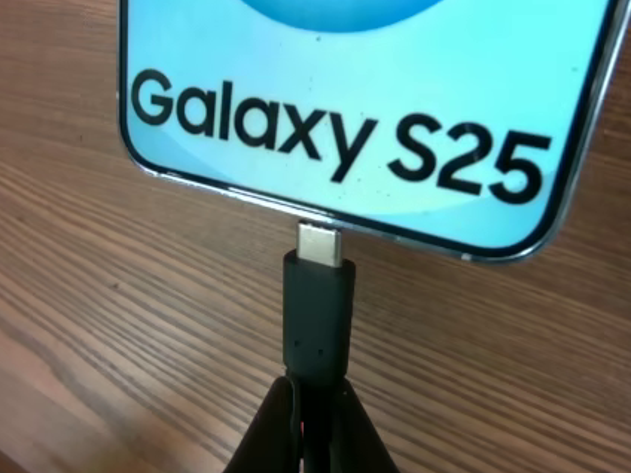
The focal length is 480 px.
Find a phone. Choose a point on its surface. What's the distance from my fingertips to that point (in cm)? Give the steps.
Where the fingertips would meet: at (312, 400), depth ≈ 9.5 cm
Phone: at (363, 91), depth ≈ 6.6 cm
Ahead = object depth - fingertip depth = 6.6 - 9.5 = -2.9 cm
Right of the fingertips ≈ 0.7 cm
Down from the fingertips ≈ -5.3 cm
Distance = √(ahead² + right² + down²) = √((-2.9)² + 0.7² + (-5.3)²) = 6.1 cm
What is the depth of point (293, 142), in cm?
7.1
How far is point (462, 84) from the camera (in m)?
0.061
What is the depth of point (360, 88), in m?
0.066
